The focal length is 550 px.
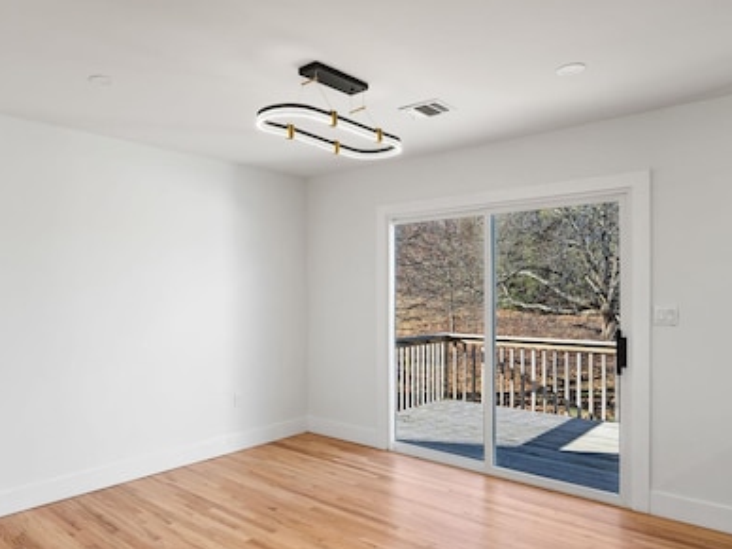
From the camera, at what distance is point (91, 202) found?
360 centimetres

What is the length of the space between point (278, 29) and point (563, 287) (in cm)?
272

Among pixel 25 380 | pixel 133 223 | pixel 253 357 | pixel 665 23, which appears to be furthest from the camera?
pixel 253 357

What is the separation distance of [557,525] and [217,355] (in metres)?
2.73

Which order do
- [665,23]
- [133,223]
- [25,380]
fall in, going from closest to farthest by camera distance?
[665,23] → [25,380] → [133,223]

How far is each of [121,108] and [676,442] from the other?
3.89 metres

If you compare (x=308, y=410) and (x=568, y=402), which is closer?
(x=568, y=402)

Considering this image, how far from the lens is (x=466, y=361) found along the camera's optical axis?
4597mm

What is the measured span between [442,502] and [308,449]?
1458 mm

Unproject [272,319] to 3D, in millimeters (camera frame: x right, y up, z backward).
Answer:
(-889, -424, -5015)

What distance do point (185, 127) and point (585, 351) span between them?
3236 millimetres

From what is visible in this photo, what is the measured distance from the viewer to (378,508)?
3444 millimetres

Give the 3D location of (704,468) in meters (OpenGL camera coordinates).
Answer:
(1.93, -1.14, -3.48)

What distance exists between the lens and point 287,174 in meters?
5.18

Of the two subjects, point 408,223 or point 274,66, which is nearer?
point 274,66

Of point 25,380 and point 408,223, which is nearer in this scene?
point 25,380

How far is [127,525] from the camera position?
2984 millimetres

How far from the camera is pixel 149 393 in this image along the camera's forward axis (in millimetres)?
3940

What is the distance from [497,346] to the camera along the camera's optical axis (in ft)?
14.2

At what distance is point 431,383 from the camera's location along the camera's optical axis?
5080 millimetres

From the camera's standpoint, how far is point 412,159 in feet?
15.4

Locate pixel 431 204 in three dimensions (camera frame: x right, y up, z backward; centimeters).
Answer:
(49, 55, -457)

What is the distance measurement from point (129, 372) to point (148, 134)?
1.72m
